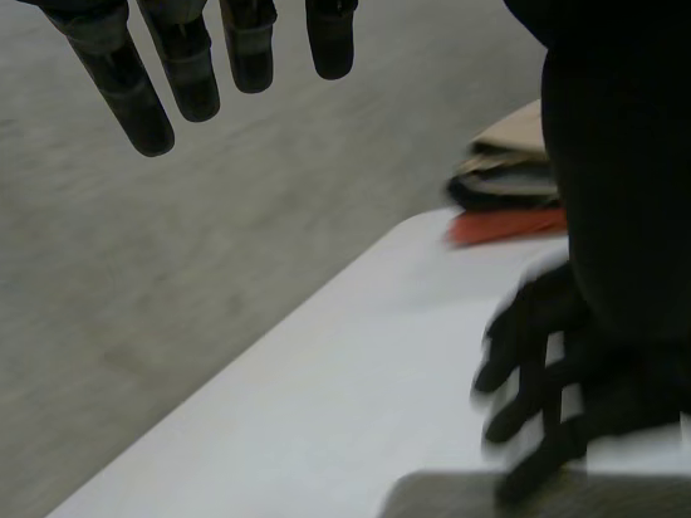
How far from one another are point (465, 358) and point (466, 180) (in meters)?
0.278

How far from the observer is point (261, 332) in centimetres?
80.1

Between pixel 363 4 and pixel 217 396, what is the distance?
825 mm

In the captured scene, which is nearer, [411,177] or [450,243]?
[450,243]

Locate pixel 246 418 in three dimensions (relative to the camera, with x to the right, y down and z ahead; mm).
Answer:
(-114, 184, 566)

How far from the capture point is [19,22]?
612 millimetres

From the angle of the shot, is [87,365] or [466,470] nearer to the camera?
[466,470]

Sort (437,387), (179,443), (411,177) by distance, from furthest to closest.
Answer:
(411,177)
(179,443)
(437,387)

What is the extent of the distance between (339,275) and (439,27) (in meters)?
0.693

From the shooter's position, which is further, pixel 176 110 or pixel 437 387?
pixel 176 110

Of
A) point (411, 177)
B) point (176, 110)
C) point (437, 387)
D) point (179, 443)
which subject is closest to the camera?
point (437, 387)

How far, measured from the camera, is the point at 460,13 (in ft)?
4.088

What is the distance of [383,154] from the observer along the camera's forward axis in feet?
3.362

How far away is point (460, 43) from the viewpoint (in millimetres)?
1237

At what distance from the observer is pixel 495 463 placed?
34.9 cm

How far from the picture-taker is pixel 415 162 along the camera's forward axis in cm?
109.0

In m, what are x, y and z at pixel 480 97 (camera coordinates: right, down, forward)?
(0.350, -0.419, 1.279)

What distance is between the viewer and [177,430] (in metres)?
0.628

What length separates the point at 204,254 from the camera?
0.747m

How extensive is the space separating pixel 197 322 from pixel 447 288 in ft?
1.210

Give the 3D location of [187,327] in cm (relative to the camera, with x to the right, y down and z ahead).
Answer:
(-23.1, 10.1, 72.2)

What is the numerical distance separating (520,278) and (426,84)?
707 millimetres

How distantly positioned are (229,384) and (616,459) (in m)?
0.505
